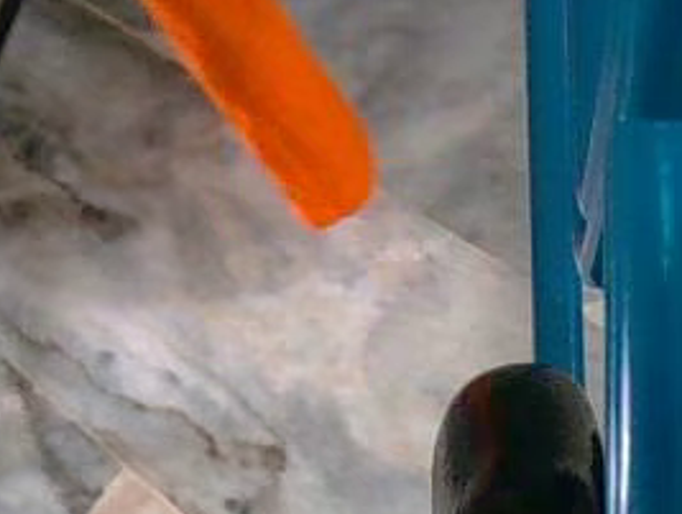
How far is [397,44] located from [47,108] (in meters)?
0.341

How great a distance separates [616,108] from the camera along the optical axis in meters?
0.064

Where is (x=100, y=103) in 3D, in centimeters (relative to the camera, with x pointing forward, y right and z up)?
(101.9, -21.3, 13.7)

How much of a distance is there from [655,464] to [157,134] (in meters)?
0.948

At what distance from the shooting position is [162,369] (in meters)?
0.879

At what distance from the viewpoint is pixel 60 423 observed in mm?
896

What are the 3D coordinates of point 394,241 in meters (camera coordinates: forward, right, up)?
(0.842, 0.044, 0.012)

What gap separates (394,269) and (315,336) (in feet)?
0.267

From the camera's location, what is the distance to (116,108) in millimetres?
1010

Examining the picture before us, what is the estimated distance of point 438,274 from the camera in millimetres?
814

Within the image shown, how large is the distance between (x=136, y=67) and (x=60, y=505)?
403 millimetres

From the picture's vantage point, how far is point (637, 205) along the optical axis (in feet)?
0.197

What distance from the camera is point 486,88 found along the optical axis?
86.9 centimetres

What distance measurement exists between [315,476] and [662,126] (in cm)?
74.6

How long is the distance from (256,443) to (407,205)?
0.223m

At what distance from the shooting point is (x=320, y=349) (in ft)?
2.717

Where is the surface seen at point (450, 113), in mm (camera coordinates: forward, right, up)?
(872, 92, 118)

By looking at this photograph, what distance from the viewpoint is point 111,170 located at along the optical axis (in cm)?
98.4
